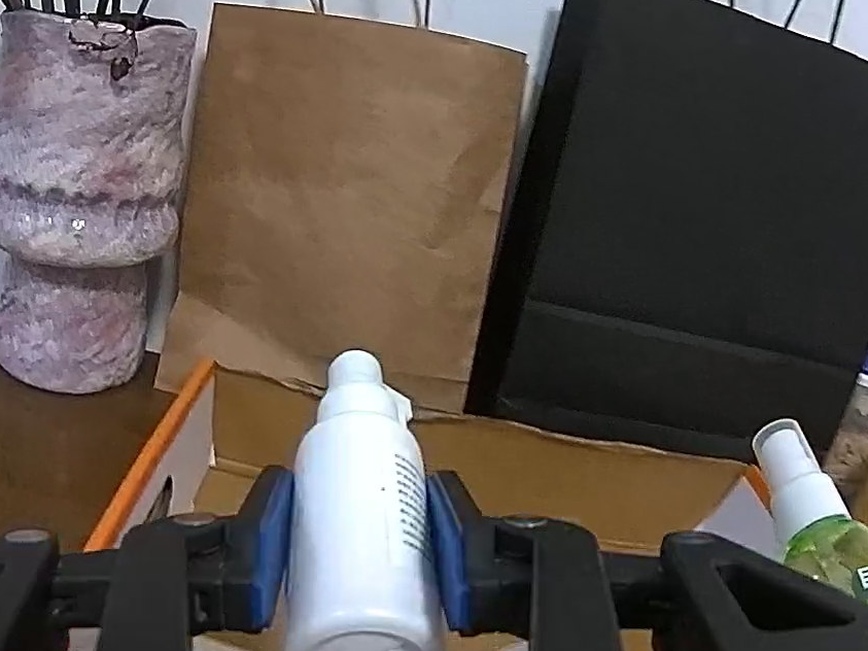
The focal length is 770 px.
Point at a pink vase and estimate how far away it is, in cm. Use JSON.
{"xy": [83, 165], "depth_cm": 41.9}
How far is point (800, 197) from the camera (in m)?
0.42
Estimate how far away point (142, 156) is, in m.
0.44
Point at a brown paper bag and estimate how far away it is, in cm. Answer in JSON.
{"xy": [352, 146], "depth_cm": 47.6}
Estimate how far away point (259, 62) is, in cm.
47.7
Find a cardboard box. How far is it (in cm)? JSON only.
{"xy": [232, 425], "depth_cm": 43.1}
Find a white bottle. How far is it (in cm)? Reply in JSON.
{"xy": [363, 602], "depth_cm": 11.0}
